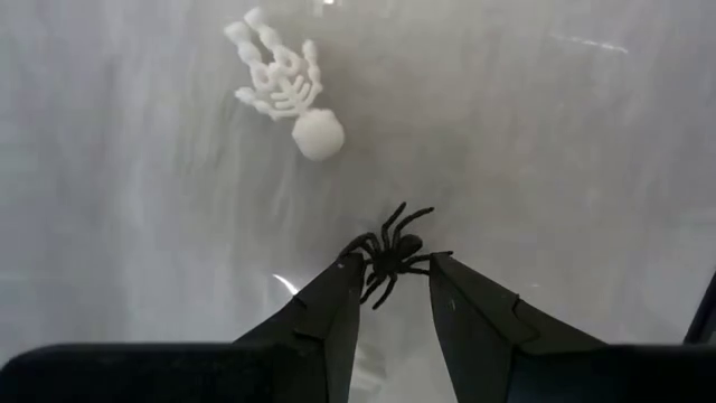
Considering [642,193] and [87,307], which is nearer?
[87,307]

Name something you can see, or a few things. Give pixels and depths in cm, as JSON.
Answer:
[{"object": "small black spider", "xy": [391, 252], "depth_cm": 10.5}, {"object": "white skeleton trinket", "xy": [286, 92], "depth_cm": 7.7}]

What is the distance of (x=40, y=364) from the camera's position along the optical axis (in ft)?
0.116

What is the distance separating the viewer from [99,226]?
0.089 metres

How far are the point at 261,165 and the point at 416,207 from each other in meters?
0.044

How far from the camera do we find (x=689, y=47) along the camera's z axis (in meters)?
0.104

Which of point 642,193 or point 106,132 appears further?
point 642,193

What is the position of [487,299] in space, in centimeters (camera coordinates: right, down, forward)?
(2.6, 1.9, 7.5)

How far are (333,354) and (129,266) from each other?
6.3 cm

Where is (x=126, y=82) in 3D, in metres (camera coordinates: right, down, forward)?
(-0.052, -0.027, 0.080)

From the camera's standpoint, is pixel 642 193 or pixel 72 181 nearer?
pixel 72 181

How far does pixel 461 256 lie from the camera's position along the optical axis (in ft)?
0.369

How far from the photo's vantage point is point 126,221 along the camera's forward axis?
90 millimetres

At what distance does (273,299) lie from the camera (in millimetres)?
105

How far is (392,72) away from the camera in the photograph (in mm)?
90

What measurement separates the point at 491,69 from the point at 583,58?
27 millimetres

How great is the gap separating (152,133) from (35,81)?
0.024m

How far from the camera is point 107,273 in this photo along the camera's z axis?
0.306 ft
